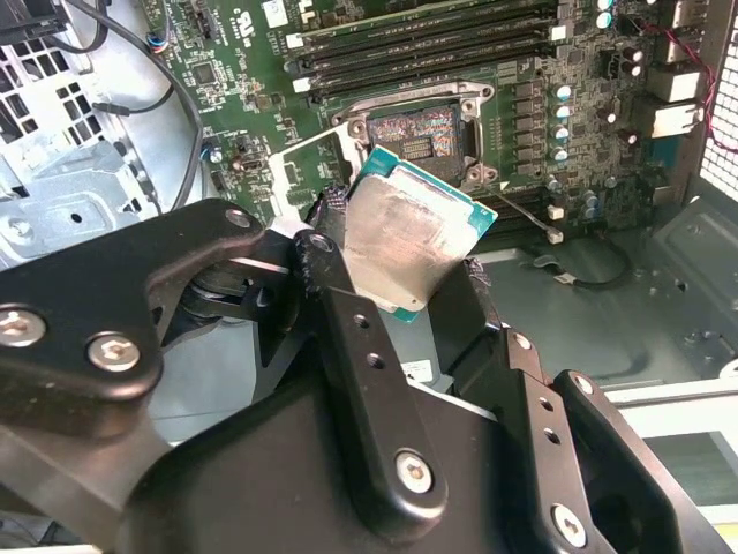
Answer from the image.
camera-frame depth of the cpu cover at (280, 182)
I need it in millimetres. about 270 millimetres
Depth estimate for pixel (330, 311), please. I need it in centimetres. about 8.7 centimetres
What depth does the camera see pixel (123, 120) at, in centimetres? about 30.7 centimetres
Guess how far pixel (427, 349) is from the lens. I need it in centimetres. about 28.4 centimetres
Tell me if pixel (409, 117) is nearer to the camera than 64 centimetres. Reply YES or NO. YES
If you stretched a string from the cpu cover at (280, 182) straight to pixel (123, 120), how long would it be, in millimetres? about 130 millimetres
